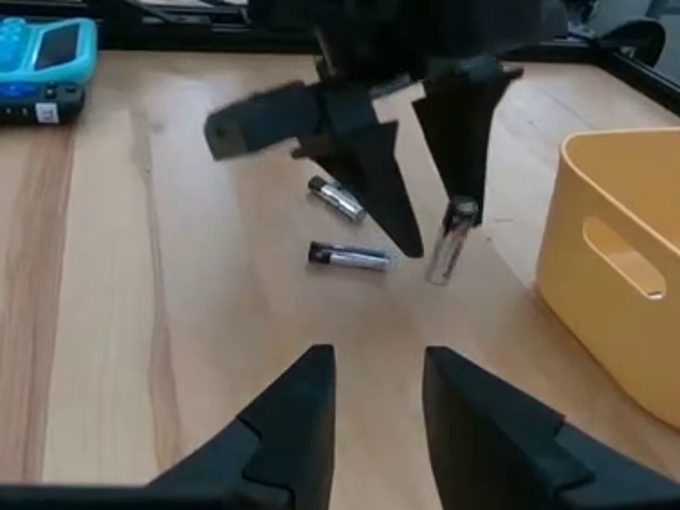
Depth estimate for pixel (309, 420), please. Give it in centimetres. Reply in plain English. -> Approximately 7.2 cm.
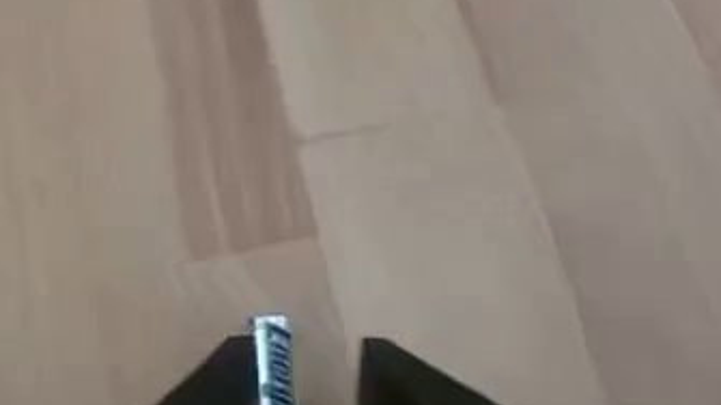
Depth estimate for pixel (321, 102), please. Give it in centimetres. Reply in plain English. -> Approximately 15.4 cm.
